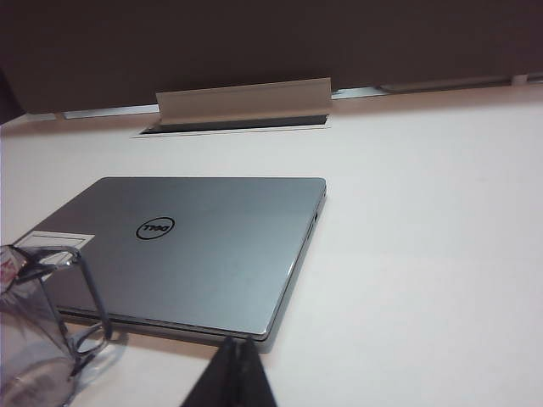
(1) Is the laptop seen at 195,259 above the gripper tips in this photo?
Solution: Yes.
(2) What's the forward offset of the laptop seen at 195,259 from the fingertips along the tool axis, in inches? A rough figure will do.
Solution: 8 in.
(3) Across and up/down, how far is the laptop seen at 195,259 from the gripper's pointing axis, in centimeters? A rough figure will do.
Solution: Left by 7 cm, down by 15 cm.
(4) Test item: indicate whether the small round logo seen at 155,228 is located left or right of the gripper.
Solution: Left.
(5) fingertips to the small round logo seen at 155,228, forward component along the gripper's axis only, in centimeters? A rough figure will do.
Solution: 27 cm.
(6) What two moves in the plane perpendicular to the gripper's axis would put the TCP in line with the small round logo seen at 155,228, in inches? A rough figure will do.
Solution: Left by 5 in, down by 6 in.
